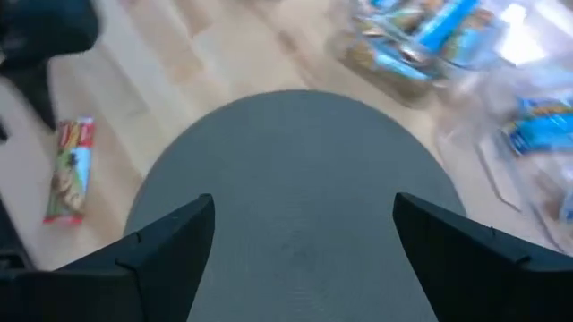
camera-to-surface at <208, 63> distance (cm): 36
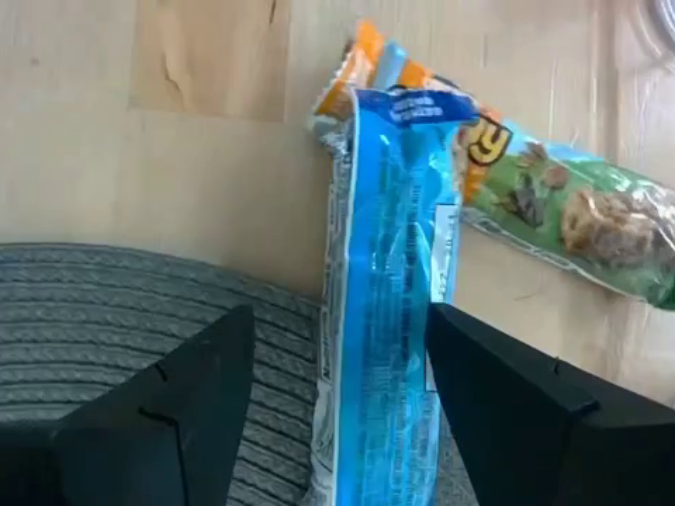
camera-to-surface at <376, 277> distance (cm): 11
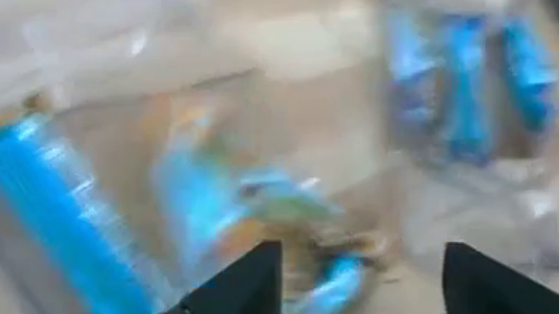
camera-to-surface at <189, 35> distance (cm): 30
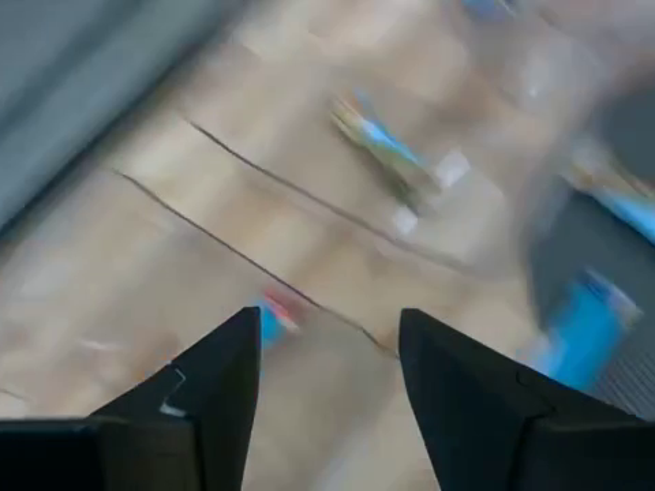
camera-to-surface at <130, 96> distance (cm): 44
